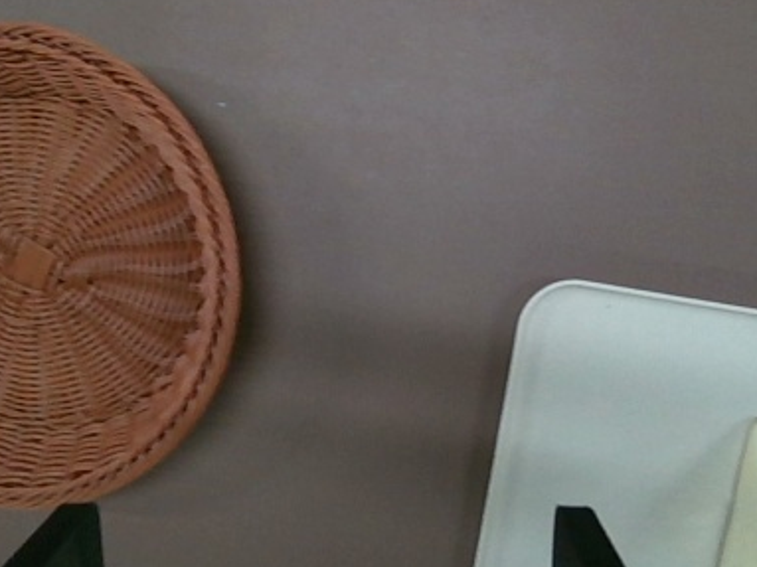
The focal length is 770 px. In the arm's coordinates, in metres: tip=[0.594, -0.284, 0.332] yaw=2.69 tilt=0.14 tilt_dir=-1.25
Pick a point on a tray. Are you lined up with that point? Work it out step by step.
Tray: pixel (621, 419)
Spot straight below the gripper: (420, 316)
Offset right in the picture ≈ 0.126 m
Offset up in the picture ≈ -0.065 m
Picture right, in the arm's axes = (cos(yaw), sin(yaw)) = (cos(2.69), sin(2.69)) = (-0.900, 0.436)
Picture up, in the arm's axes = (-sin(yaw), cos(yaw)) = (-0.436, -0.900)
Move = offset right × picture right + offset up × picture up = 0.126 × (-0.900, 0.436) + (-0.065) × (-0.436, -0.900) = (-0.085, 0.113) m
Goal = tip + move = (0.594, -0.284) + (-0.085, 0.113) = (0.509, -0.171) m
Distance to move = √((-0.085)² + 0.113²) = 0.141 m
Lined up (within 0.02 m)? 0.141 ≥ 0.02, so no
